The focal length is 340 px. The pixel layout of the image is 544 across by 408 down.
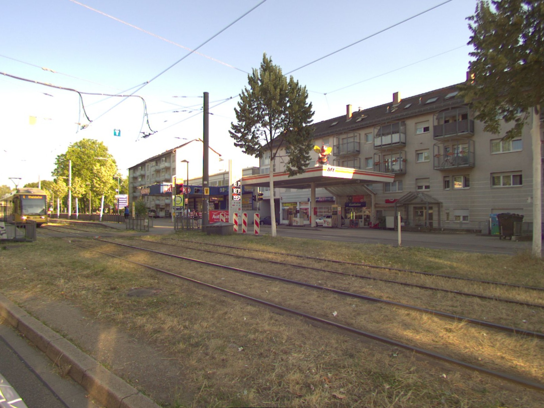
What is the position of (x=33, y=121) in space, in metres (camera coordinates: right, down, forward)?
(-10.77, -3.61, 14.84)

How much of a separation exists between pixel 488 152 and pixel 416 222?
9.15 m

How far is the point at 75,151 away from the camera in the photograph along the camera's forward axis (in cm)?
6800

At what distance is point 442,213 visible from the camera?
34365 millimetres

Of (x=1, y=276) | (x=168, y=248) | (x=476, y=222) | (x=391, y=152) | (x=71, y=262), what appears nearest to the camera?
(x=1, y=276)

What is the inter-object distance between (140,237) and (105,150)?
65077 mm

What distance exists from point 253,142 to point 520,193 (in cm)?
2669

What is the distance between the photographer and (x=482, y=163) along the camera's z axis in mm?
31861

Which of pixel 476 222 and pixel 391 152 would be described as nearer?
pixel 476 222

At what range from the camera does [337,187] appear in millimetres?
41254

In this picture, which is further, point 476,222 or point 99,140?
point 99,140

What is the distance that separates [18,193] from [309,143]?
27.4 m

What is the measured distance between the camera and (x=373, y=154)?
4041 centimetres

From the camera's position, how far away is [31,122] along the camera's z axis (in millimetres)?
14797

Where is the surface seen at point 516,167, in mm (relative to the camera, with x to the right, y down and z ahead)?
(20833, -3071, 29943)

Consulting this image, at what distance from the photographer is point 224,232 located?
17614 mm

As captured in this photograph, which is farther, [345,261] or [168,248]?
[168,248]

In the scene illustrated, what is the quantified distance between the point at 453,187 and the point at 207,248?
2904 cm

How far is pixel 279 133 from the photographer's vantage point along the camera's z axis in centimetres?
1447

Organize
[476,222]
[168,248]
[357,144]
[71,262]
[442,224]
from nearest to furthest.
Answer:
1. [71,262]
2. [168,248]
3. [476,222]
4. [442,224]
5. [357,144]

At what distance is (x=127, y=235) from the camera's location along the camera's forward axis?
19695 mm

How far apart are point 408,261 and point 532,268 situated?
2631 mm

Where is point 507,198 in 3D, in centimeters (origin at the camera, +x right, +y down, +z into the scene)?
(2036, -51, 3045)
